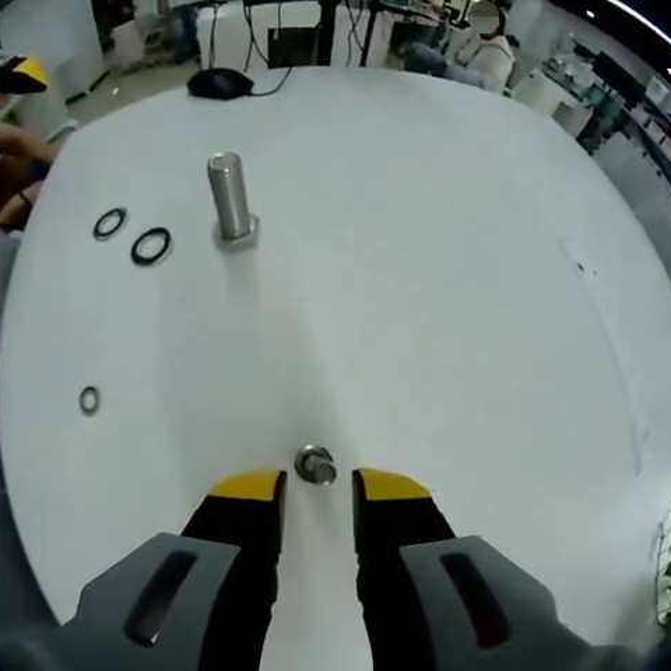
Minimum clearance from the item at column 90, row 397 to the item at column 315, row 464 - 13 cm
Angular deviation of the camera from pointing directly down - 23°
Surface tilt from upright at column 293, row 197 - 90°
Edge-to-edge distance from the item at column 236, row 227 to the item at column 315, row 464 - 13 cm
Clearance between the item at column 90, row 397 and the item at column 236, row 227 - 13 cm
